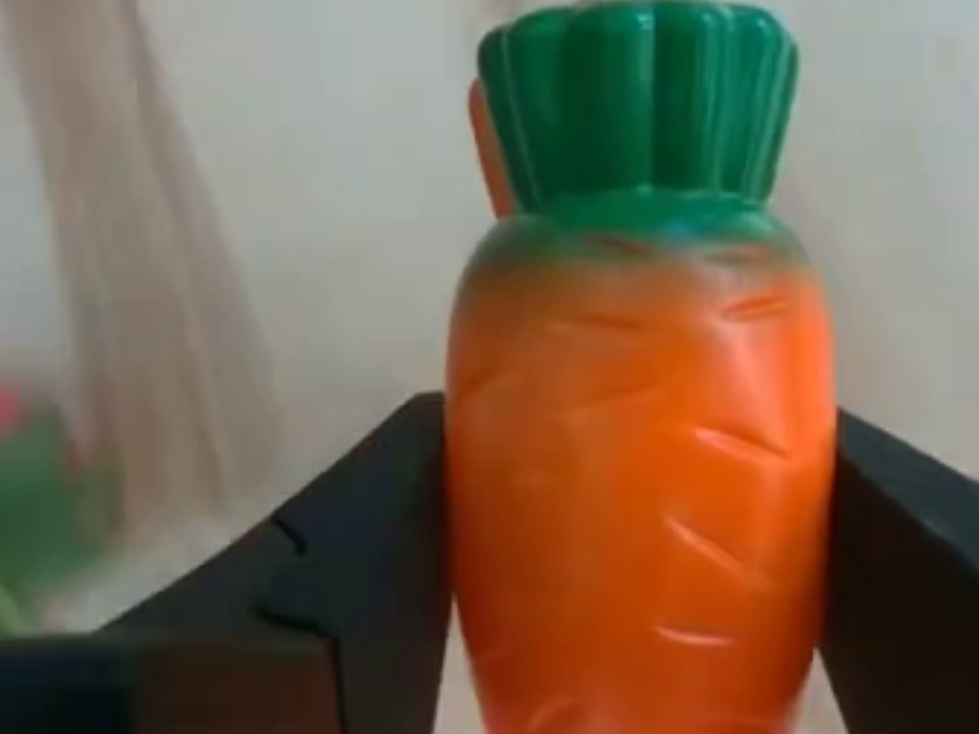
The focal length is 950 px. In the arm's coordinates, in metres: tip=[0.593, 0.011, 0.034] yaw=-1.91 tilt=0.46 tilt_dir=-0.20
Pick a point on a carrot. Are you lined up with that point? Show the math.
Carrot: pixel (636, 353)
Where the gripper would land: (643, 439)
Gap right in the picture: about -0.001 m
Gap up in the picture: about 0.009 m
Picture right, in the arm's axes = (cos(yaw), sin(yaw)) = (cos(-1.91), sin(-1.91)) = (-0.333, -0.943)
Picture up, in the arm's axes = (-sin(yaw), cos(yaw)) = (0.943, -0.333)
Move = gap right * picture right + gap up * picture up = -0.001 * (-0.333, -0.943) + 0.009 * (0.943, -0.333) = (0.009, -0.002) m
New position = tip + move = (0.593, 0.011) + (0.009, -0.002) = (0.602, 0.009) m
Distance to move = sqrt(0.009^2 + (-0.002)^2) = 0.009 m
Lined up (within 0.02 m)? 0.009 < 0.02, so yes
